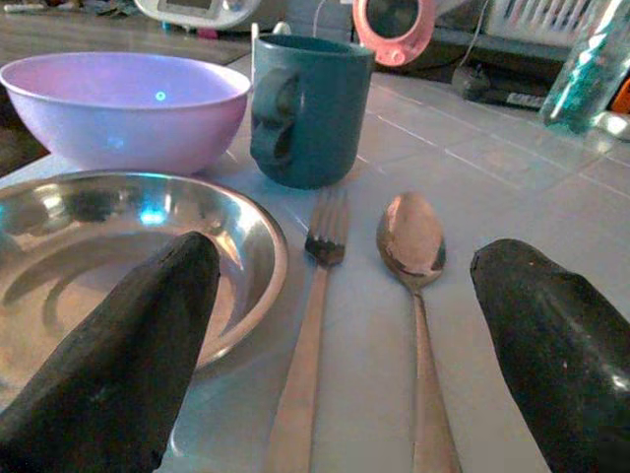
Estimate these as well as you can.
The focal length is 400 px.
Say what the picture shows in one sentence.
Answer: The picture shows a tabletop with a metal dish, a purple bowl, a teal mug, a fork and a spoon, seen between two dark gripper fingers.
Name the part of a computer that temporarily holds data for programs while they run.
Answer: RAM (random-access memory)
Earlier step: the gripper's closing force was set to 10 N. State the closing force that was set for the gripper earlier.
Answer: The closing force was set to 10 N.
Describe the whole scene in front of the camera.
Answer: A fork and a spoon lie side by side on a light tiled surface between two dark gripper fingers. To the left are a shiny metal dish and a light purple bowl, with a dark teal mug behind the fork. Further back are a pink-framed round object, a clear bottle-like object and some other clutter.
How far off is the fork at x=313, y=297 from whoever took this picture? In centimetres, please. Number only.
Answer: 19.0
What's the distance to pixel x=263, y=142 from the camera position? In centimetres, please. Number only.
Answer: 23.7
